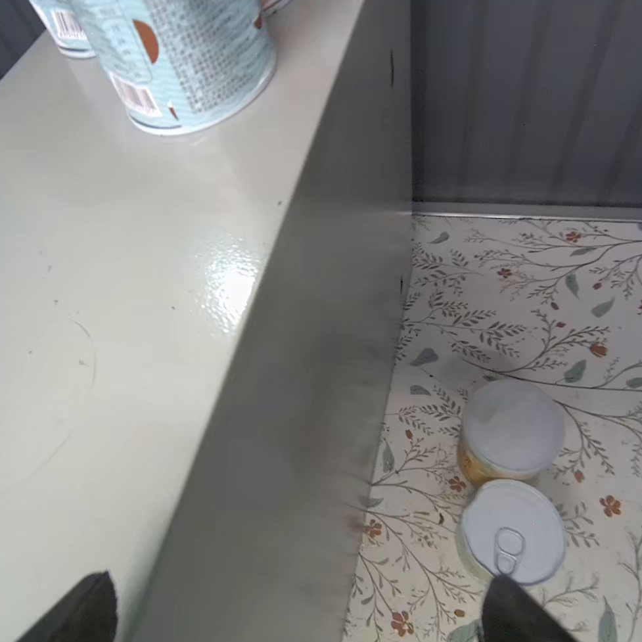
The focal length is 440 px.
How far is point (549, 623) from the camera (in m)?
0.08
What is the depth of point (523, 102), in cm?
49.3
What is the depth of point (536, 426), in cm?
35.6
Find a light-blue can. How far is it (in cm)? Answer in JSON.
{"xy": [169, 19], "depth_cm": 16.0}
